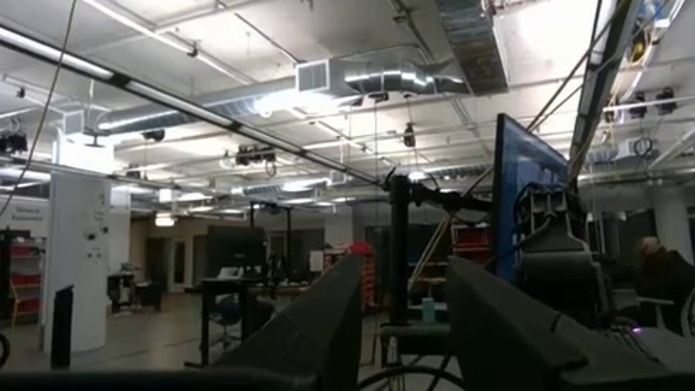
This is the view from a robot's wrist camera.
how far is the spot at column 210, row 78 from the spot at column 30, row 85 in real life
A: 74 centimetres B: 35 centimetres C: 154 centimetres D: 17 centimetres
Answer: C
Estimate the distance from the camera to the spot at column 530, row 250.
A: 25 centimetres B: 44 centimetres
Answer: B
What distance separates the spot at column 154, row 203 from the spot at column 85, row 105?
A: 70 centimetres B: 132 centimetres
Answer: B
what's the real distance the spot at column 694, row 150 to the spot at column 687, row 125
A: 29 centimetres B: 19 centimetres
Answer: A
How far off is the spot at column 210, row 78 from whoever took this picture?
A: 398 centimetres B: 267 centimetres
Answer: A
How far does the camera sit from the spot at column 85, row 105?
A: 447 centimetres B: 777 centimetres
Answer: A
How far away from the viewer does the spot at column 154, row 203 sit?
A: 1033 centimetres B: 534 centimetres
Answer: B
